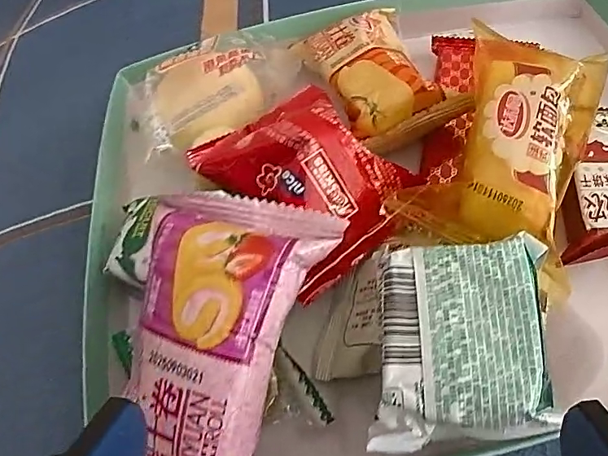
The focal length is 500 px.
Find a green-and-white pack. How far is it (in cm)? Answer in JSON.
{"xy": [464, 370], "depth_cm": 14.5}
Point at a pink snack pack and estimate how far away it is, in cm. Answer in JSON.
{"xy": [229, 259], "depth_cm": 14.0}
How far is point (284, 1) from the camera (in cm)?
31.2
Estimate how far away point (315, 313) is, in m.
0.205
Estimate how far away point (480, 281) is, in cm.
15.7
